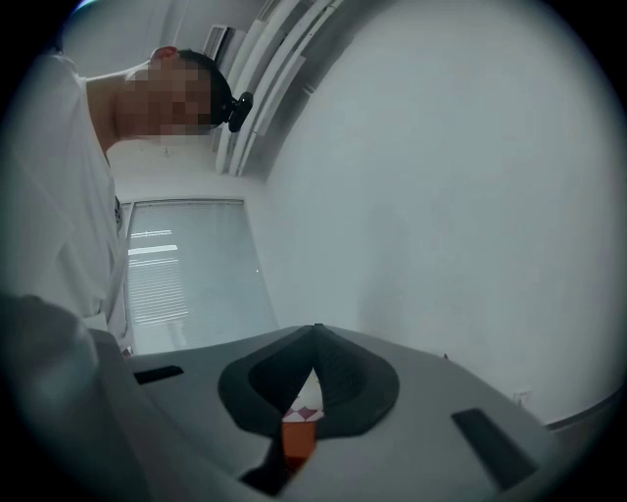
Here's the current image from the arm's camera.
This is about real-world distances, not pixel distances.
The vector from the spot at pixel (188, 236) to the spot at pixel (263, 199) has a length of 86.4 centimeters.
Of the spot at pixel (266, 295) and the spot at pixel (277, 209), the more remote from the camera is the spot at pixel (277, 209).
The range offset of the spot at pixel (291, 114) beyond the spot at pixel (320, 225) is 16.5 centimeters.
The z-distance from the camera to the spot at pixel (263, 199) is 157.2 centimeters.
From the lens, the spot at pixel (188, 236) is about 99.4 centimeters away.
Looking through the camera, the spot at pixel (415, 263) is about 55.9 centimeters away.
